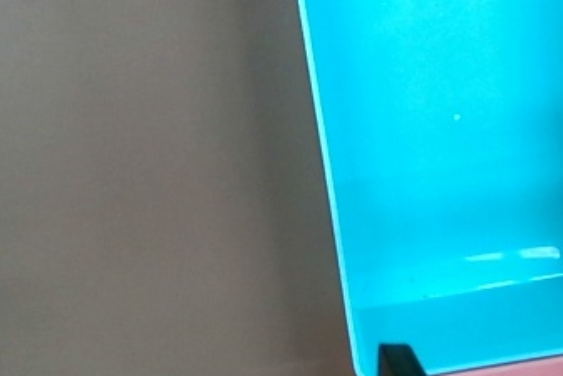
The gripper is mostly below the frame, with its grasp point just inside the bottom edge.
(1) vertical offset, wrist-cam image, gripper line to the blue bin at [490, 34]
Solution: 8.8 cm up
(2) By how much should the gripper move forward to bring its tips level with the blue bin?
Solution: 37.8 cm
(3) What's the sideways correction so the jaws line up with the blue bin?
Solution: 22.4 cm to the right
